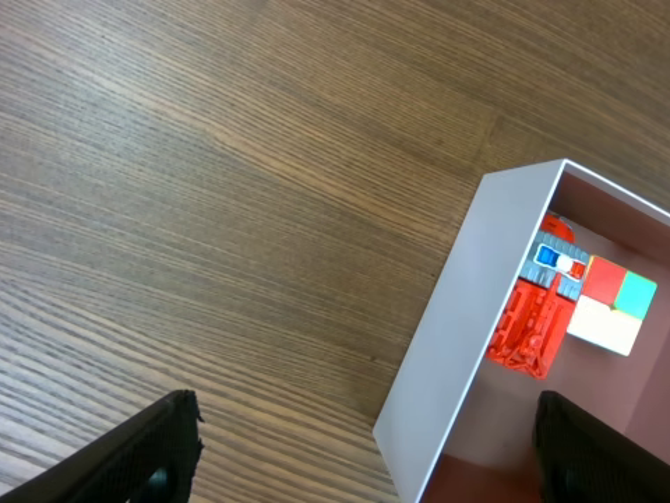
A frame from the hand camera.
camera-to-pixel (173, 229) distance: 28 cm
pixel (300, 389) distance to camera: 30 cm
pixel (60, 80) distance from viewpoint: 27 cm
pixel (339, 376) distance from lens: 30 cm
spatial distance pixel (339, 376) to pixel (300, 389): 3 cm
distance camera to pixel (385, 201): 29 cm
range to pixel (342, 162): 29 cm
